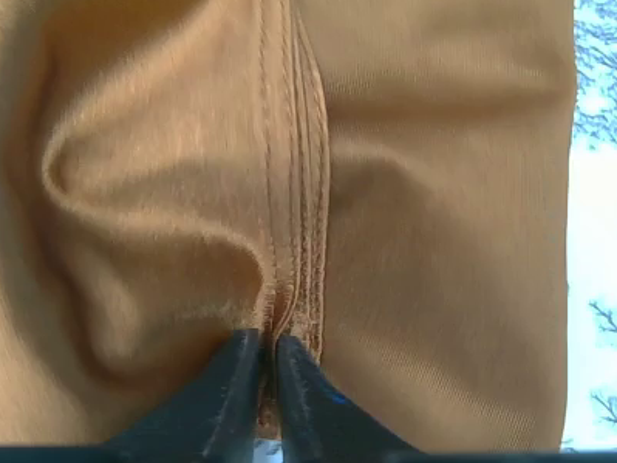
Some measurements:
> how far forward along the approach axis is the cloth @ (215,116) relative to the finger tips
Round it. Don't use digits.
Four centimetres.
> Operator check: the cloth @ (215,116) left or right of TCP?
Left.
